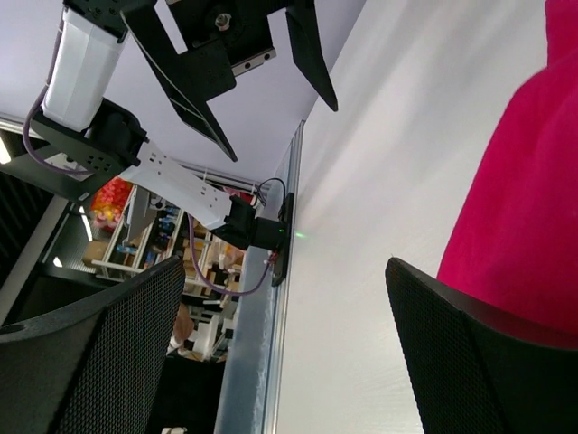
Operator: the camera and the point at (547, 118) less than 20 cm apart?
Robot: yes
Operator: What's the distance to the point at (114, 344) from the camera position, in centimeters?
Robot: 8.9 cm
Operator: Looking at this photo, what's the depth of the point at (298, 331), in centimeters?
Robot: 52.4 cm
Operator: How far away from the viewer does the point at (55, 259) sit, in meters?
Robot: 4.232 m
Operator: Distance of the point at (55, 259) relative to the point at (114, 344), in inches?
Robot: 197.7 in
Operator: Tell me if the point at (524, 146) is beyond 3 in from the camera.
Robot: yes
